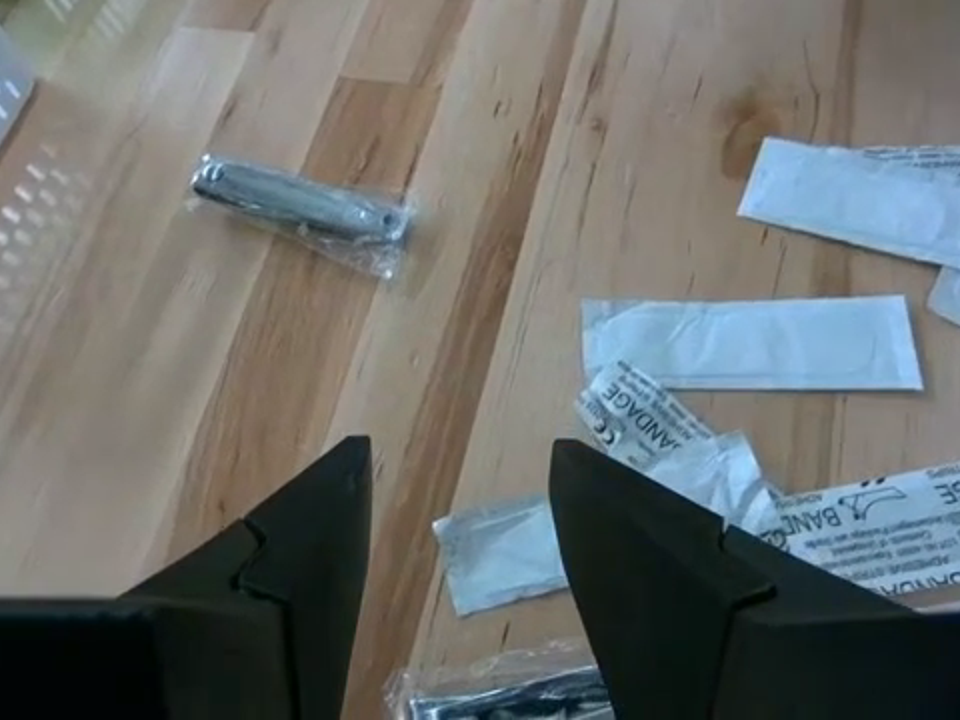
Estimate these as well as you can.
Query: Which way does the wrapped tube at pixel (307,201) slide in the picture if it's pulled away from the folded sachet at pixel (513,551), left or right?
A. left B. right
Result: A
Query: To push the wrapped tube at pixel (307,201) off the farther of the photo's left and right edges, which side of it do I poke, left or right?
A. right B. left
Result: B
